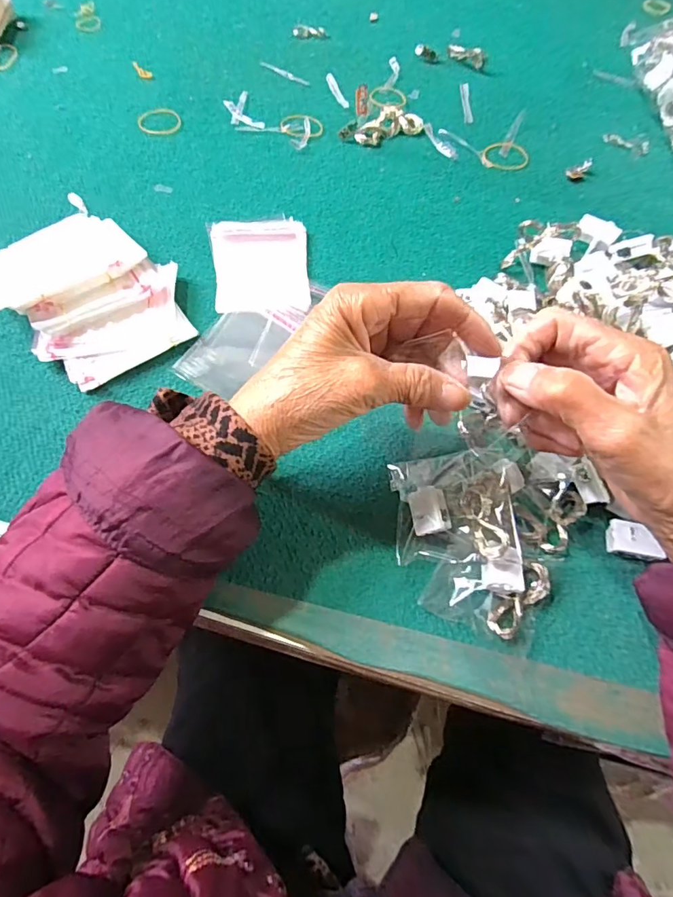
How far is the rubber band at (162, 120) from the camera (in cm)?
49.7
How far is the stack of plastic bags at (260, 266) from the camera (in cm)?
39.8
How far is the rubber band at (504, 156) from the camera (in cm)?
46.8
